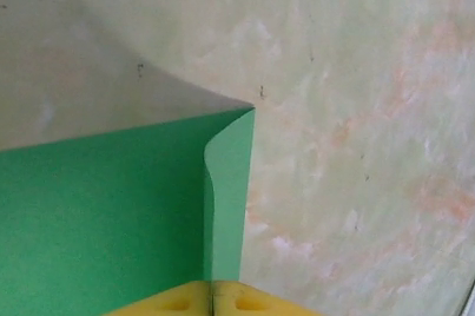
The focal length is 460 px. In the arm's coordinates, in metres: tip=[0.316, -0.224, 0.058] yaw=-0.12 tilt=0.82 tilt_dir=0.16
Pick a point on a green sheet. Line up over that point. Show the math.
Green sheet: pixel (70, 230)
Where the gripper would land: (98, 205)
Gap right in the picture ≈ -0.009 m
Gap up in the picture ≈ -0.004 m
Picture right, in the arm's axes = (cos(yaw), sin(yaw)) = (cos(-0.12), sin(-0.12)) = (0.993, -0.120)
Picture up, in the arm's axes = (-sin(yaw), cos(yaw)) = (0.120, 0.993)
Move = gap right * picture right + gap up * picture up = -0.009 * (0.993, -0.120) + (-0.004) * (0.120, 0.993) = (-0.009, -0.003) m
New position = tip + move = (0.316, -0.224) + (-0.009, -0.003) = (0.307, -0.227) m
Length of the move = sqrt((-0.009)^2 + (-0.003)^2) = 0.009 m
Lined up to begin with (within 0.02 m)? 0.009 < 0.02, so yes
